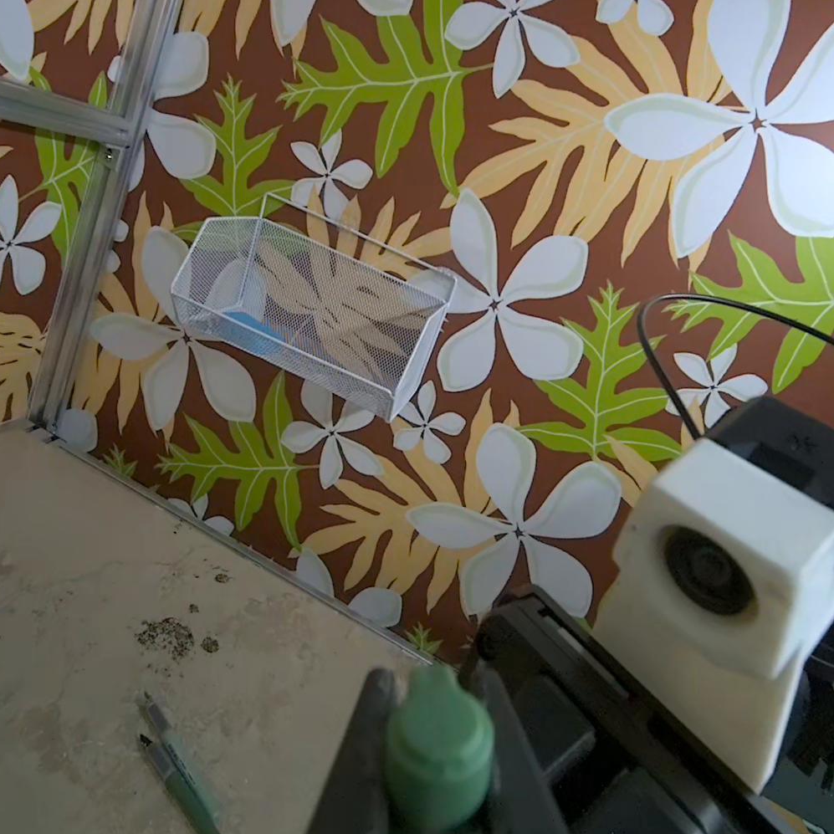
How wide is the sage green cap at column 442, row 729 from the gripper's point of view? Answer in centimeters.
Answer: 1.3 centimeters.
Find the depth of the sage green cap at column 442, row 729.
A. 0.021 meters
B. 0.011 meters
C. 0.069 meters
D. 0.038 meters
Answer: C
